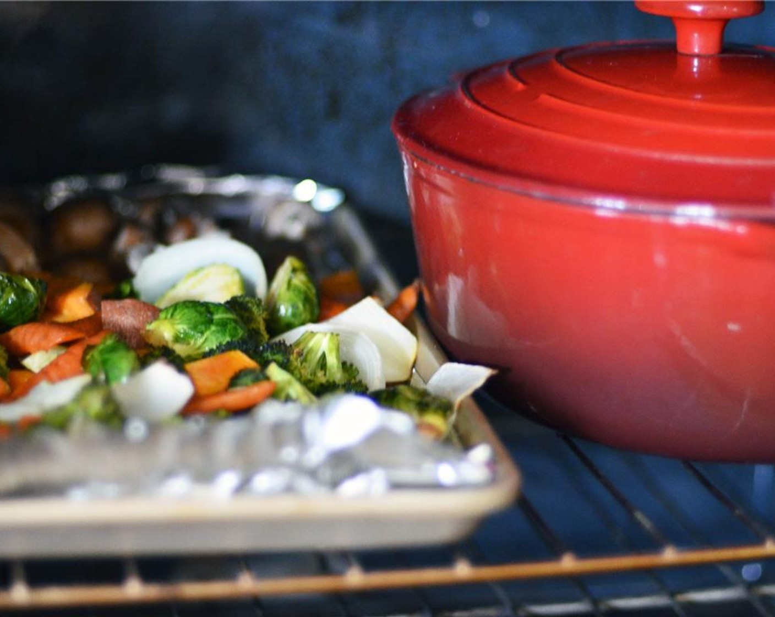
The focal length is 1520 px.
For the sliced carrot near (x=60, y=366) and the surface at (x=344, y=221), whose distance to the camera is larger? Reply in plain English.
=> The surface at (x=344, y=221), I'd say.
Which of the onion slice near (x=197, y=258) and the surface at (x=714, y=388) is at the front, depth-wise? Reply in plain English.
=> Closer: the surface at (x=714, y=388)
Is the green vegetable near (x=195, y=328) more in the foreground than the surface at (x=247, y=32)? Answer yes or no.
=> yes
How far is the surface at (x=347, y=519) from me, looking through this camera (inches)? Reply in plain English.
=> I'd say 19.8 inches.
